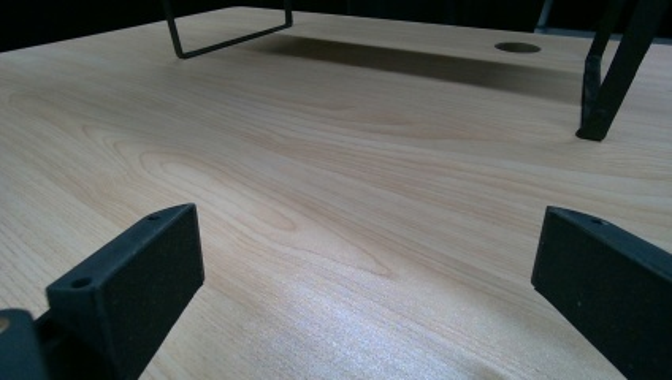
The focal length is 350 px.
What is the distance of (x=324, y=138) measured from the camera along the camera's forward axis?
0.30 metres

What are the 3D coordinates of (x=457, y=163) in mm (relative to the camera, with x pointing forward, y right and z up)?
(263, 93, 20)

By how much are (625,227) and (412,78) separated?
0.911 feet

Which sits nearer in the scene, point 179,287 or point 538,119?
point 179,287

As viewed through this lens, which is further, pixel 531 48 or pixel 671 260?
pixel 531 48

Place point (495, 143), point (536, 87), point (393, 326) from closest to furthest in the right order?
point (393, 326)
point (495, 143)
point (536, 87)

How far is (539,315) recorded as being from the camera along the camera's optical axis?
15.7 cm

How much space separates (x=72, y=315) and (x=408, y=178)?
21.7 centimetres

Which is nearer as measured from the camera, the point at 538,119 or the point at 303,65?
the point at 538,119

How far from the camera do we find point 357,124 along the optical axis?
0.32 metres

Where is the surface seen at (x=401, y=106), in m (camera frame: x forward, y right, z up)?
(0.350, 0.067, 0.084)

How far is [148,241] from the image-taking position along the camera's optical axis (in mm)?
70

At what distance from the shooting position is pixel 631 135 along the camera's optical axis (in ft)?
0.96

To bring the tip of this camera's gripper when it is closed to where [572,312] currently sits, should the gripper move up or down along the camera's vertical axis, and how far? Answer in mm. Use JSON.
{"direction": "down", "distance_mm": 23}

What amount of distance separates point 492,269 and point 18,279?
249 millimetres

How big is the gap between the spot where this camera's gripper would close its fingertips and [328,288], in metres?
0.07

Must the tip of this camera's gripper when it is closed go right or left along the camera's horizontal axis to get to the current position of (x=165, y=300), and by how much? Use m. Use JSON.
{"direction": "left", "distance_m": 0.046}

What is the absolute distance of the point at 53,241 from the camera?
0.20 meters

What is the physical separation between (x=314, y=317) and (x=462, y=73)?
0.38 metres

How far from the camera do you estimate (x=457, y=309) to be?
0.16m

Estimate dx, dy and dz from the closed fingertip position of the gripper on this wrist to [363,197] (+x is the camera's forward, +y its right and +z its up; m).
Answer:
(0.119, 0.010, 0.002)

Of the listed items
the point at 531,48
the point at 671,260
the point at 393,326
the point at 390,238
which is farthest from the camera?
the point at 531,48

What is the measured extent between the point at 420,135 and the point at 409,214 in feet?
0.36

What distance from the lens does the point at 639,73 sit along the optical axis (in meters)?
0.42

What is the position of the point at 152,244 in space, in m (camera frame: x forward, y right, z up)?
(0.071, -0.038, -0.011)

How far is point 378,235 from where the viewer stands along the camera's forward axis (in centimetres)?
20.2

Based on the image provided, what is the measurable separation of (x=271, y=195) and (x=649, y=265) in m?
0.20
